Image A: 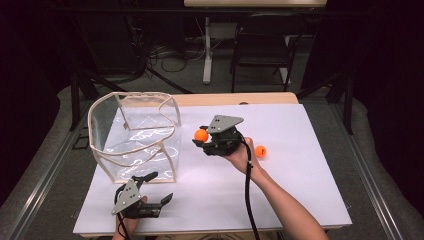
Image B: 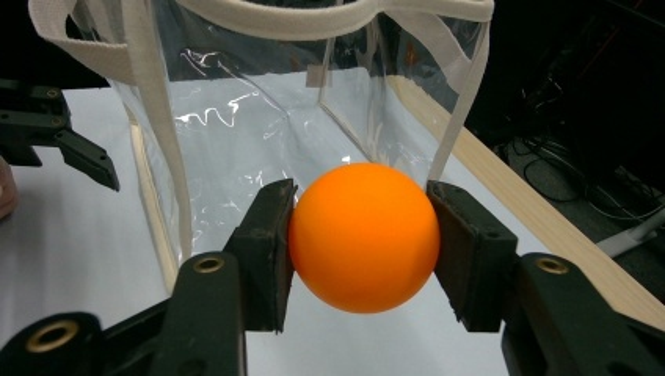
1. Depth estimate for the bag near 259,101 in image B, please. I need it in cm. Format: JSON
{"result_cm": 40.2}
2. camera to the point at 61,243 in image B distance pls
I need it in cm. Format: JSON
{"result_cm": 25.7}
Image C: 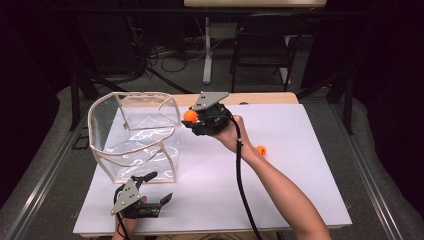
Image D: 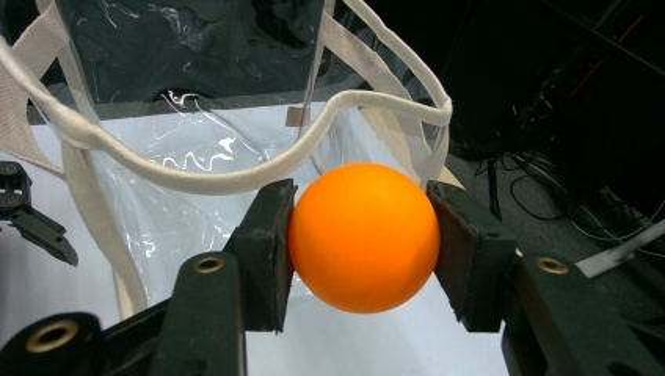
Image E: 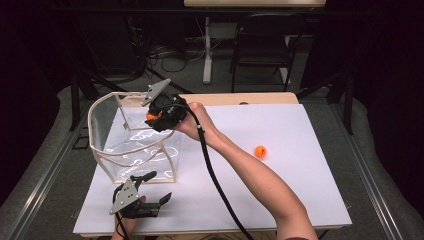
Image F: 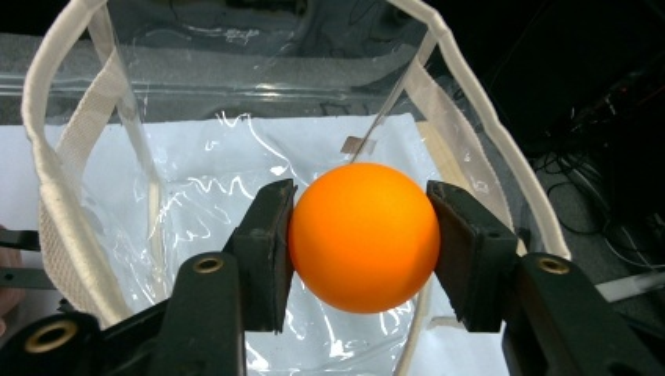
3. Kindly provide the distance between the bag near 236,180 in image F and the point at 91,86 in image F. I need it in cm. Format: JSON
{"result_cm": 18.9}
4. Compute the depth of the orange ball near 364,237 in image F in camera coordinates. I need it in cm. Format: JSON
{"result_cm": 8.3}
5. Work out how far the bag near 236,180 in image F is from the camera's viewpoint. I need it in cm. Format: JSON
{"result_cm": 35.6}
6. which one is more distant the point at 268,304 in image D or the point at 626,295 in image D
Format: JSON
{"result": "point at 626,295 in image D"}
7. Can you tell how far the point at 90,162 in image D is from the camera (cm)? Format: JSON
{"result_cm": 12.3}
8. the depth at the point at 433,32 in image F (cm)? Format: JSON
{"result_cm": 23.4}
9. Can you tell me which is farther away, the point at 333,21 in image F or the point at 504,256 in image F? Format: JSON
{"result": "point at 333,21 in image F"}
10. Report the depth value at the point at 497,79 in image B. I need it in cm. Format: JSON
{"result_cm": 141.7}
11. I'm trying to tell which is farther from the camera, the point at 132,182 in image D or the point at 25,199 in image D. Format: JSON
{"result": "point at 132,182 in image D"}
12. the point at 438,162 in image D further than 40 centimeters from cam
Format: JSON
{"result": false}
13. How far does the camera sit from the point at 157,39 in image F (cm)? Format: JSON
{"result_cm": 22.4}
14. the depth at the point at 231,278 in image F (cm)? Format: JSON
{"result_cm": 6.6}
